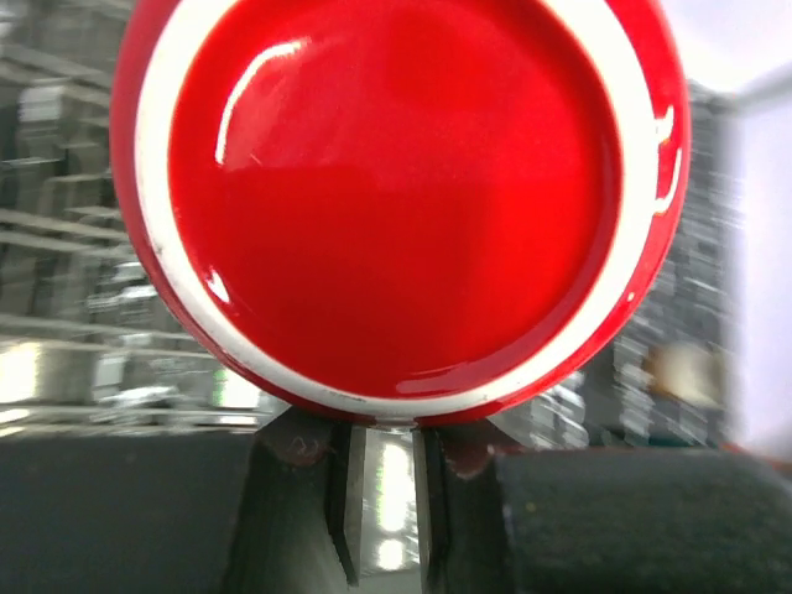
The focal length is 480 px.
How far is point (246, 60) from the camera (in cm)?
7.1
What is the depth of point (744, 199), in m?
0.84
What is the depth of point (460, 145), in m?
0.07
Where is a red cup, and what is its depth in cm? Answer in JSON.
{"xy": [402, 207], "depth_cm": 7.6}
